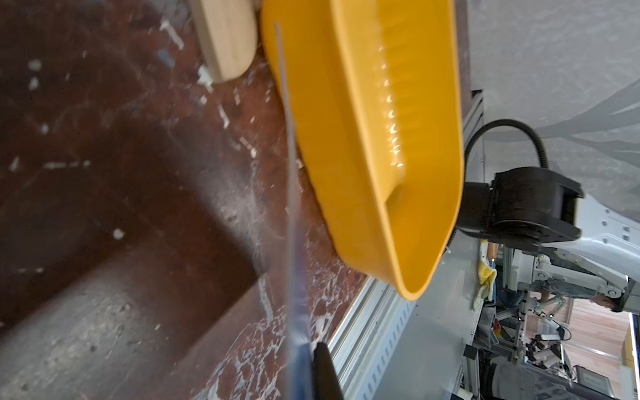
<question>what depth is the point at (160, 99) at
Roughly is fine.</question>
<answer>13cm.</answer>
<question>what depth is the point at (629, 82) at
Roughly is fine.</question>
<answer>48cm.</answer>
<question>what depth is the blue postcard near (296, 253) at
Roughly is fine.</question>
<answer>21cm.</answer>
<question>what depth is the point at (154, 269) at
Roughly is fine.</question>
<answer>13cm.</answer>
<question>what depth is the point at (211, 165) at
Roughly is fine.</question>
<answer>15cm.</answer>
